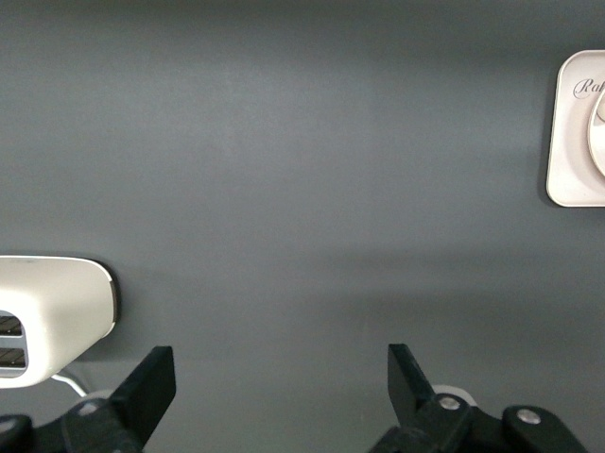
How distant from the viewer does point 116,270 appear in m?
0.591

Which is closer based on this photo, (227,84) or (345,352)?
(227,84)

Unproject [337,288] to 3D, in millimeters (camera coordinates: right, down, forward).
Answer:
(52, 93, 589)

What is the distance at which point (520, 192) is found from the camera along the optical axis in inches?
22.03

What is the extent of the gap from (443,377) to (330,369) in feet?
0.626

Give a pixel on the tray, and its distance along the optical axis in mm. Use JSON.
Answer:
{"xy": [567, 142], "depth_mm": 543}

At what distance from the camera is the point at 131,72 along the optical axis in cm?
54.0

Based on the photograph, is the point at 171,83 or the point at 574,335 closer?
the point at 171,83

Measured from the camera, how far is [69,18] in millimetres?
530

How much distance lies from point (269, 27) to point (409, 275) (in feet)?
1.407

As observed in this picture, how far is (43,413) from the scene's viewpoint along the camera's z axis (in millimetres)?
637

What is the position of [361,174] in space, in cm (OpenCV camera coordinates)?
(8.6, -8.6, 55.9)

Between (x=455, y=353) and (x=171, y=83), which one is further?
(x=455, y=353)

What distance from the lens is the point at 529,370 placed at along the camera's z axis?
0.605 metres

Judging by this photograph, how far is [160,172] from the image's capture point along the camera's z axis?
1.849 ft

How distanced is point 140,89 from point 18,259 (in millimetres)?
325

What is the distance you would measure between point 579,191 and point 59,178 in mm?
804

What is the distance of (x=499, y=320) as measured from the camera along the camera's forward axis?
593 mm
